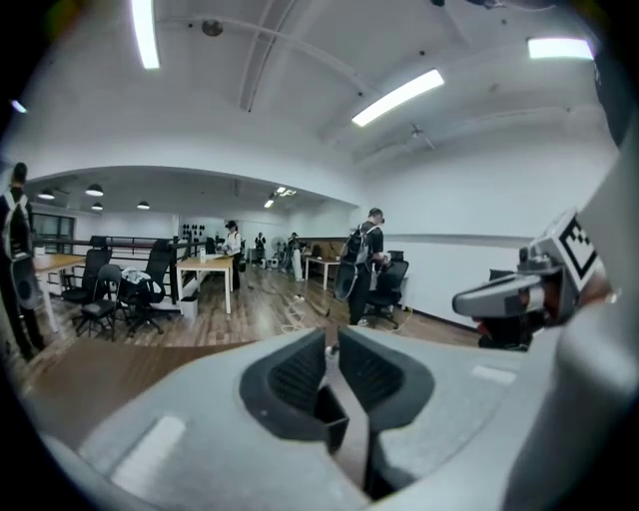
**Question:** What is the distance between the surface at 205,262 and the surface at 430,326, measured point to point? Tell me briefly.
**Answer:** 3.56 m or so.

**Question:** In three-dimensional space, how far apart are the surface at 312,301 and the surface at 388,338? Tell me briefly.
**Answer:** Roughly 2.82 m in a straight line.

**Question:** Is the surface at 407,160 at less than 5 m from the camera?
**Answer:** yes

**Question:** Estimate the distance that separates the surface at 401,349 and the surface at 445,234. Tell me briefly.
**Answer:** Just about 2.67 m.

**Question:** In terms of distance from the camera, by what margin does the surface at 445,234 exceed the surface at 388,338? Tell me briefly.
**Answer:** I'd say 1.89 m.

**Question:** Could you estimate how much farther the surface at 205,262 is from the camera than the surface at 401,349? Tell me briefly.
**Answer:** 1.83 m.

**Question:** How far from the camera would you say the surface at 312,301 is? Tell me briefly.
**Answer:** The surface at 312,301 sits about 2.75 m away.

